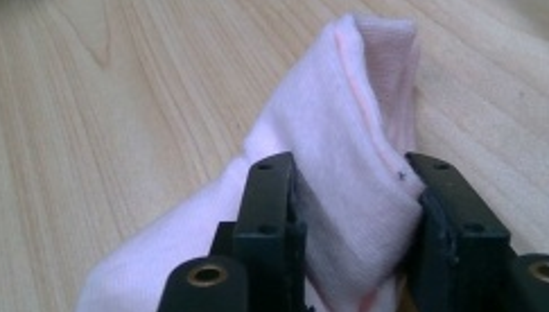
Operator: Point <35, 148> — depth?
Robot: About 16.7 cm.
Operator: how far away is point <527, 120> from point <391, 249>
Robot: About 6.1 cm.
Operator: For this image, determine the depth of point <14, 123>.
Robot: About 17.6 cm.
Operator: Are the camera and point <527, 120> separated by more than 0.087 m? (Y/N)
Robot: Y.
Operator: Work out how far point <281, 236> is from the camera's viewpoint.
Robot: About 6.8 cm.
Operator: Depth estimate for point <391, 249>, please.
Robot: About 8.4 cm.
